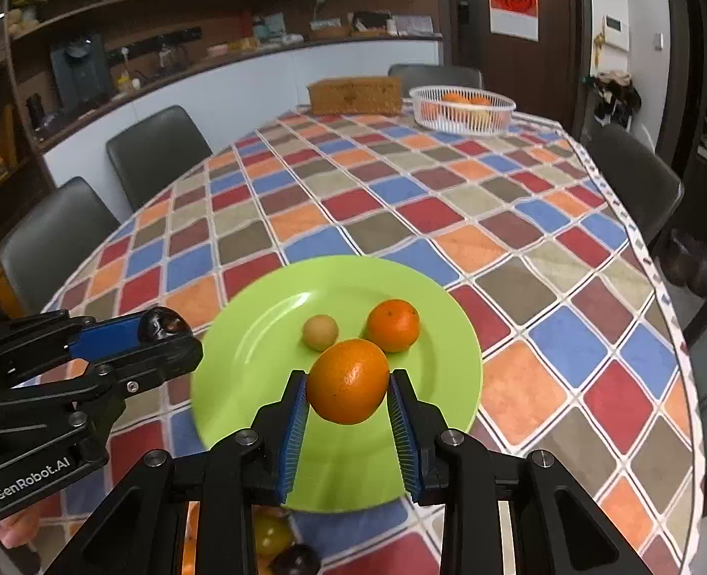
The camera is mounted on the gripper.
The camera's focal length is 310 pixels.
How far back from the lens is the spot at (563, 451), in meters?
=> 0.162 m.
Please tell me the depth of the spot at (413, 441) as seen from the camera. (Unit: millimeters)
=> 77 mm.
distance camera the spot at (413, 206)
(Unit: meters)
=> 0.390 m.
